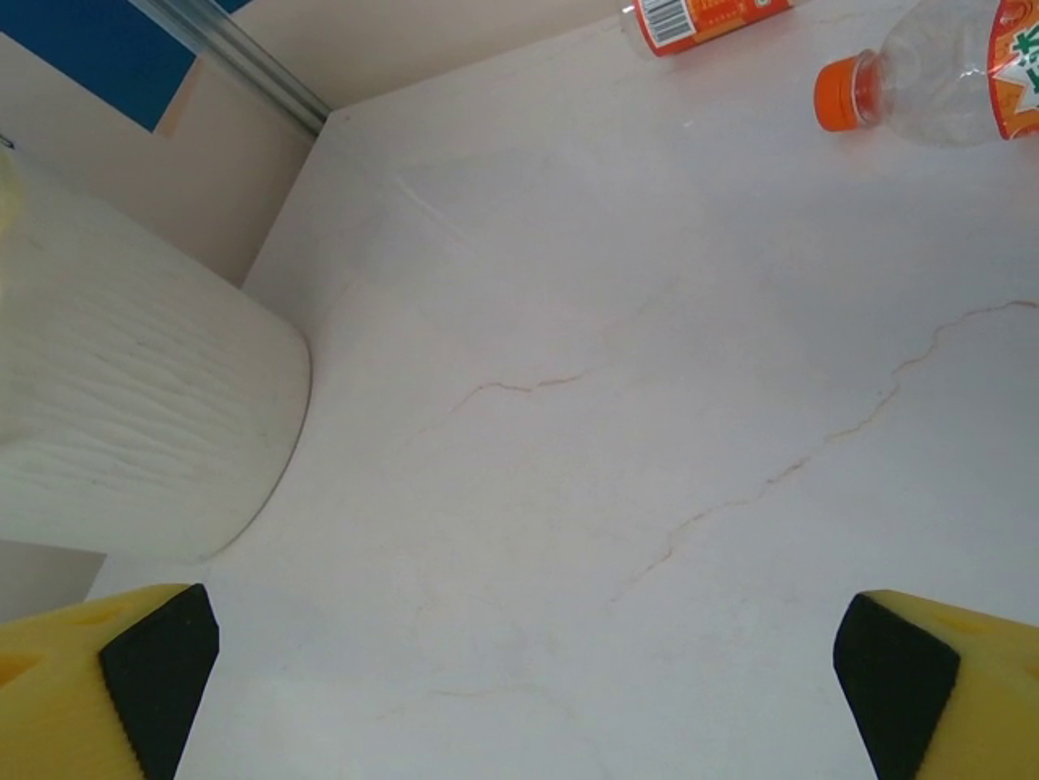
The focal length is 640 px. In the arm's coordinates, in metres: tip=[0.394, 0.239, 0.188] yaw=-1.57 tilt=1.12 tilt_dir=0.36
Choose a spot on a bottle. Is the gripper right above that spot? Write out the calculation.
Bottle: pixel (950, 80)
Where the gripper would land: (821, 703)
Gap right in the picture: about 0.101 m
Gap up in the picture: about 0.204 m
Picture right, in the arm's axes = (cos(yaw), sin(yaw)) = (cos(-1.57), sin(-1.57)) = (0.001, -1.000)
Picture up, in the arm's axes = (-sin(yaw), cos(yaw)) = (1.000, 0.001)
Move = gap right * picture right + gap up * picture up = 0.101 * (0.001, -1.000) + 0.204 * (1.000, 0.001) = (0.204, -0.101) m
Goal = tip + move = (0.394, 0.239) + (0.204, -0.101) = (0.598, 0.138) m
Distance to move = sqrt(0.204^2 + (-0.101)^2) = 0.228 m
Lined up (within 0.02 m)? 0.228 >= 0.02, so no
